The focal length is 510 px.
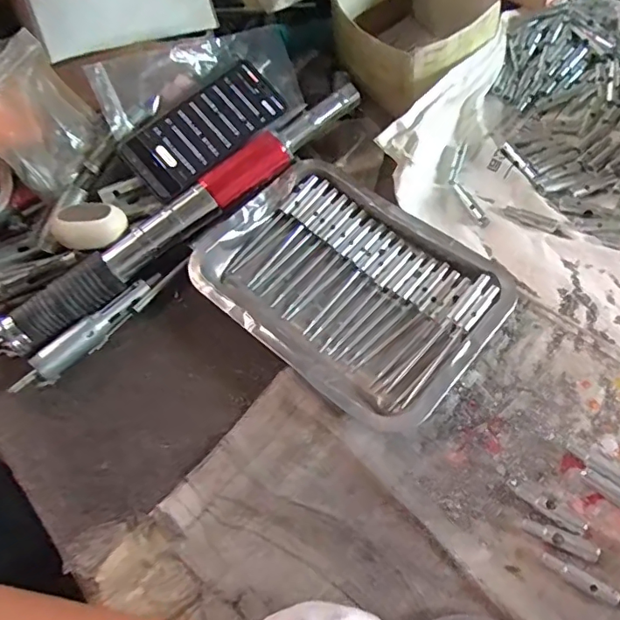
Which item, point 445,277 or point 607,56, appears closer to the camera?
point 445,277

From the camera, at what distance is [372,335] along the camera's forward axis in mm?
448

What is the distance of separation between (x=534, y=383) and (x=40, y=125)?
516mm

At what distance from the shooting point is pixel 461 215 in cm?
49.4

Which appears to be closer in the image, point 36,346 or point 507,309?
point 507,309

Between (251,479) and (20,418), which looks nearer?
(251,479)

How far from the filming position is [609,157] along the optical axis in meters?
0.49

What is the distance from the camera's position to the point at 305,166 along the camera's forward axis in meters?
0.52

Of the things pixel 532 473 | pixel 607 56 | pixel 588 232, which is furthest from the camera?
pixel 607 56

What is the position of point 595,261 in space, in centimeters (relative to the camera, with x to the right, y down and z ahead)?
(26.1, -4.4, 44.7)

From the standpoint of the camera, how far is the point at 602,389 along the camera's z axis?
1.302ft

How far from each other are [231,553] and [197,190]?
1.026ft

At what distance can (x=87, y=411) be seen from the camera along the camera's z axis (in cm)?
45.0

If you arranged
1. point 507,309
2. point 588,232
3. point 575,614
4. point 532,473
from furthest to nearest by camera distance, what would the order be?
point 588,232 → point 507,309 → point 532,473 → point 575,614

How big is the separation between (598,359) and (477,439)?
0.410 ft

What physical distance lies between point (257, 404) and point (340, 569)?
0.14 m

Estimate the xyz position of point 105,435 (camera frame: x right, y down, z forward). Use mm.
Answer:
(-164, 102, 437)

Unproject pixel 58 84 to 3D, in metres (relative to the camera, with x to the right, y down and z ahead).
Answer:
(-0.248, -0.225, 0.534)

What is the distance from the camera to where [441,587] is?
351mm

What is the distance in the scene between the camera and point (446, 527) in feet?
1.20

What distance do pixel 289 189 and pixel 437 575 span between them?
36.1 centimetres

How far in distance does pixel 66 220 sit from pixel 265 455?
0.899 ft

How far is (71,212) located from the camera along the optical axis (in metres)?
0.49
